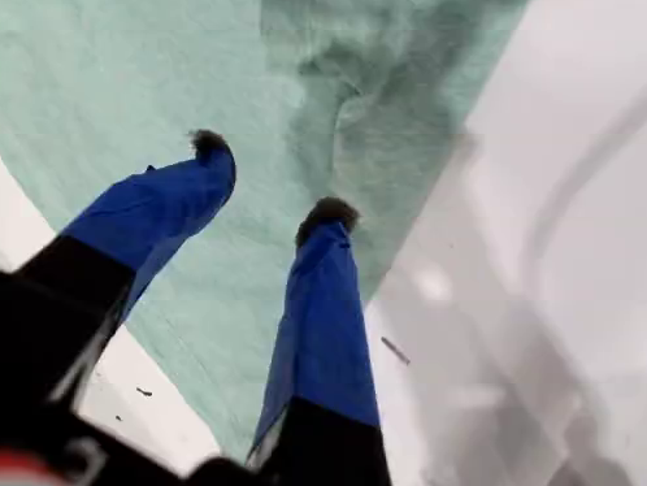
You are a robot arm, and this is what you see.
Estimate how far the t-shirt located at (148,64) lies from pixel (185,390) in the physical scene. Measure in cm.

It comes to 17.3 centimetres.

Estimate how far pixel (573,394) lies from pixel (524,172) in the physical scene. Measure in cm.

It comes to 8.5 centimetres.

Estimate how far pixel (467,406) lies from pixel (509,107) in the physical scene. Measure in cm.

It comes to 12.6 centimetres.

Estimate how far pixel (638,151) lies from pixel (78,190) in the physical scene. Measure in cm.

It comes to 26.1 centimetres.

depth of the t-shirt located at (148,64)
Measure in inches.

I'd say 11.2 inches.

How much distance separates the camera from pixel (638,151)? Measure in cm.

It's roughly 20.4 centimetres from the lens.

